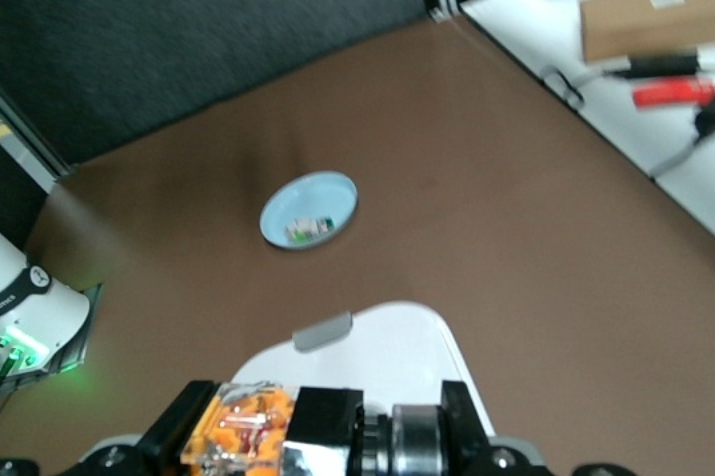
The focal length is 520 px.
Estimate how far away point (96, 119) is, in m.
1.435
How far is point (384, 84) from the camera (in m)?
1.215
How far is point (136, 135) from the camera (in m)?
1.480
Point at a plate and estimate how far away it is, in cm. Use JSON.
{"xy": [312, 208], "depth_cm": 93.1}
